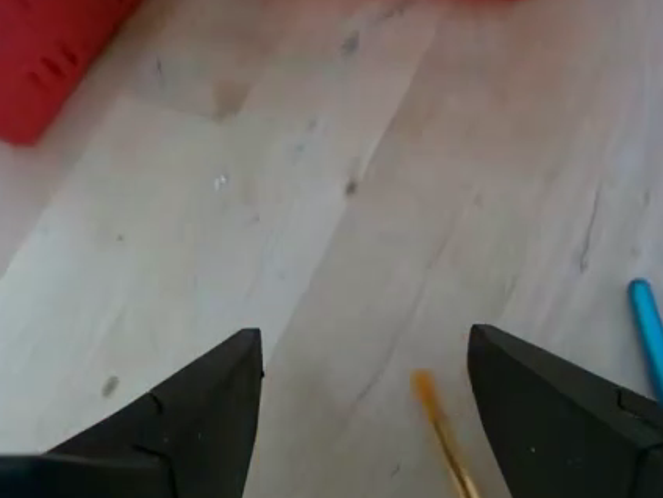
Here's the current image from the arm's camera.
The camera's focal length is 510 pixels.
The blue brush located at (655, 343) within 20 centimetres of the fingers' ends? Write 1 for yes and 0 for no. 1
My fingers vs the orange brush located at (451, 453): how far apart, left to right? About 21 millimetres to the right, I think.
